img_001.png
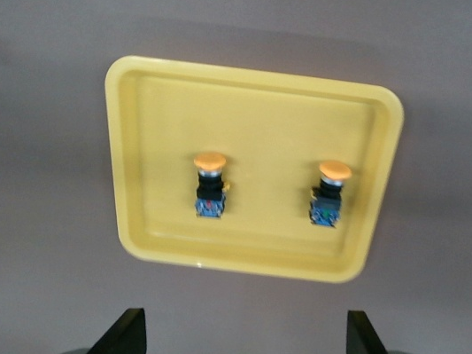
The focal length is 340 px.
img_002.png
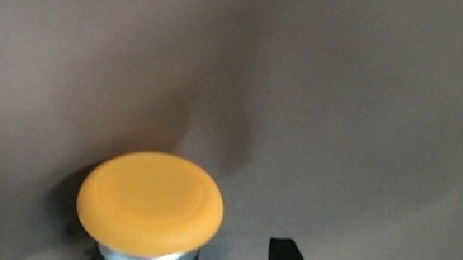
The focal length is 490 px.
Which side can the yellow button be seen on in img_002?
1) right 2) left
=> 2
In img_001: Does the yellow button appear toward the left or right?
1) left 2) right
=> 2
